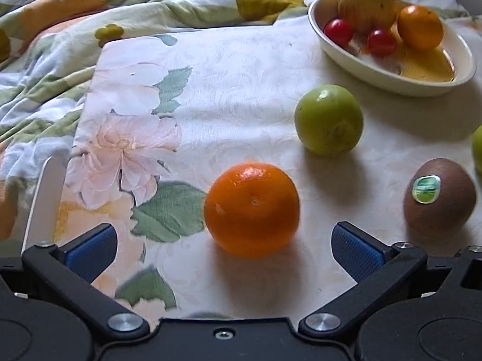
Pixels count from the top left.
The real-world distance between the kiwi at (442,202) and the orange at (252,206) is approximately 4.8 inches.
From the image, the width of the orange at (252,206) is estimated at 2.1 inches.
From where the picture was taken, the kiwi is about 6.9 inches away.
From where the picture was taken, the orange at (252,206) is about 6.9 inches away.
